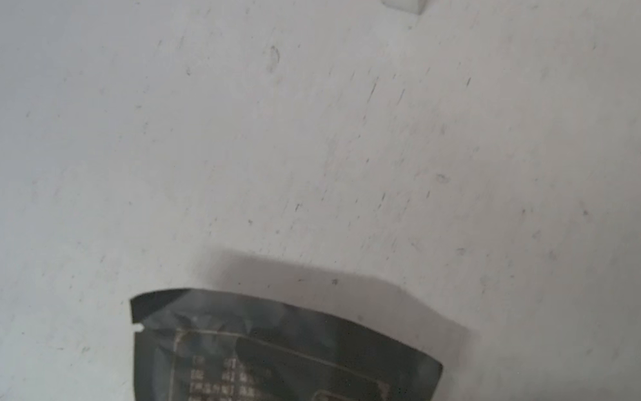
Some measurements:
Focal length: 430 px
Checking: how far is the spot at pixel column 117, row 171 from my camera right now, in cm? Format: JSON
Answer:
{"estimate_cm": 14.2}
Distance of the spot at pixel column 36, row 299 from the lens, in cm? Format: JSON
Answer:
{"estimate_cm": 13.5}
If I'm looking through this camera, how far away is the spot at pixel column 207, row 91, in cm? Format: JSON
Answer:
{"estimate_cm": 14.4}
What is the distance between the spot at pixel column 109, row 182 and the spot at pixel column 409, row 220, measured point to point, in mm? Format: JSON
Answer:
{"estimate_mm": 96}
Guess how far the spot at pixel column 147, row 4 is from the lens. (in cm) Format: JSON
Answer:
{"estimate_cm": 15.7}
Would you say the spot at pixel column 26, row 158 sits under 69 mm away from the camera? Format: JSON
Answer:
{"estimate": false}
